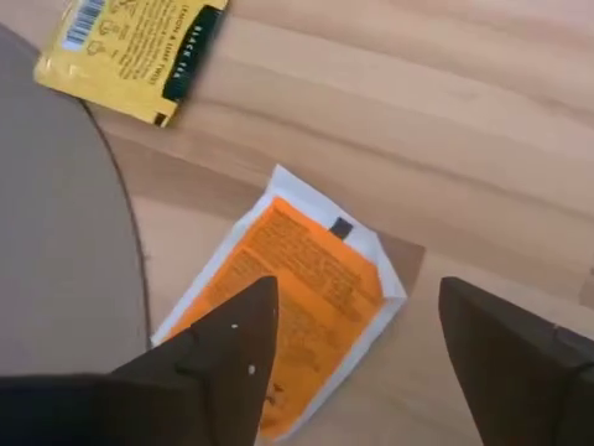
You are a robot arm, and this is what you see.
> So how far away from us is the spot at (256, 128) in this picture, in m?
approximately 0.157 m
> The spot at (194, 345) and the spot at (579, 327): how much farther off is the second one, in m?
approximately 0.049 m
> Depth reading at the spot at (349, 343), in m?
approximately 0.133 m
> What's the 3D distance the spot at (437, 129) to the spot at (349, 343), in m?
approximately 0.080 m
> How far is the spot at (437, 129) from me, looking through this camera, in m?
approximately 0.138 m
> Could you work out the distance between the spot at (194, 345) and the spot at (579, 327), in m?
approximately 0.116 m
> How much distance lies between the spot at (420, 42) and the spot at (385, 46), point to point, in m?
approximately 0.013 m
